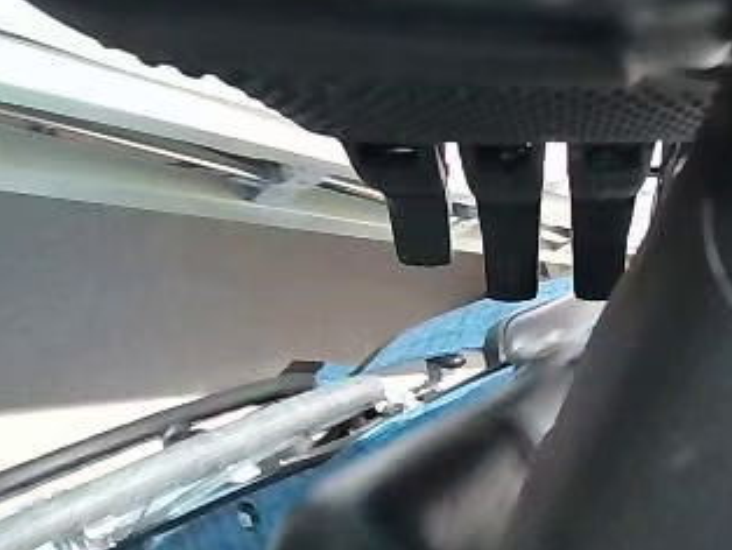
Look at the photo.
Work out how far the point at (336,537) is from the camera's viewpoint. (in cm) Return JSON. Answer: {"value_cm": 9.9}
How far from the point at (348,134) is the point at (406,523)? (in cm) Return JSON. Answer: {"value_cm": 5.1}
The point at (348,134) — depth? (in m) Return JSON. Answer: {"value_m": 0.082}
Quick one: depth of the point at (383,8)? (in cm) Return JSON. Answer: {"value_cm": 5.6}
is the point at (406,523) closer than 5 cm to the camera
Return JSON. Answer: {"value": false}
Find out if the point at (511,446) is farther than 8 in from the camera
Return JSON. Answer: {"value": false}
